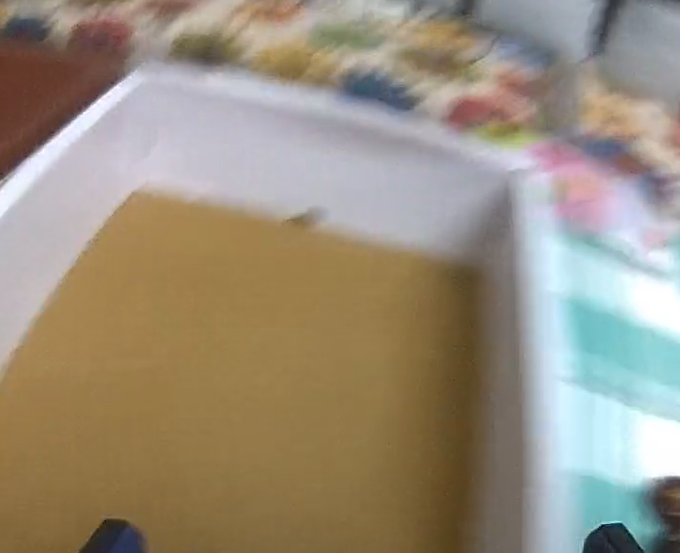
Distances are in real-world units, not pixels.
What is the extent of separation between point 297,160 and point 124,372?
198mm

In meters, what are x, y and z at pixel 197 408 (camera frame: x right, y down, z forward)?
(-0.081, 0.074, 0.326)

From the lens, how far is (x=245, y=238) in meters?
0.439

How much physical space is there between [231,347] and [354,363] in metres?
0.078

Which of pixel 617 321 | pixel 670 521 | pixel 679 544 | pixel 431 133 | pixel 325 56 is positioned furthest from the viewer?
pixel 325 56

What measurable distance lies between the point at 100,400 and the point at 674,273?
1.703ft

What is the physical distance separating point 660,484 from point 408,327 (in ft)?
0.660

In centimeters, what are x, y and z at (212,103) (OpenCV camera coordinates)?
(-9.3, -12.8, 41.8)

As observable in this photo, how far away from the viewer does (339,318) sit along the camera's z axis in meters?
0.396

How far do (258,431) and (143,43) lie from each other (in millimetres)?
817

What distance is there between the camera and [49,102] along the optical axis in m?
0.718

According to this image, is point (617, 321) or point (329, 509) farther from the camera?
point (617, 321)

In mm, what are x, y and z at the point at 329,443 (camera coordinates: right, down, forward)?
(-6, 93, 325)

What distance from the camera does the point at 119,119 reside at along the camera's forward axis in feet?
1.312

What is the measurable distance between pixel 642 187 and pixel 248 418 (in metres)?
0.748

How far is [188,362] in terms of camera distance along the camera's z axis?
0.349 m

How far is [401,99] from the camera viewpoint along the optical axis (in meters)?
0.856

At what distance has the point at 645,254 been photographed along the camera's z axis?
1.691 feet

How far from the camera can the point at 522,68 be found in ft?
3.532

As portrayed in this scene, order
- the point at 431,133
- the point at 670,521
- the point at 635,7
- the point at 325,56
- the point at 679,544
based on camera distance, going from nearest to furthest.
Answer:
the point at 679,544, the point at 670,521, the point at 431,133, the point at 325,56, the point at 635,7

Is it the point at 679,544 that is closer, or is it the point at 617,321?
the point at 679,544

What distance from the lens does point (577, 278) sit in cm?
48.8
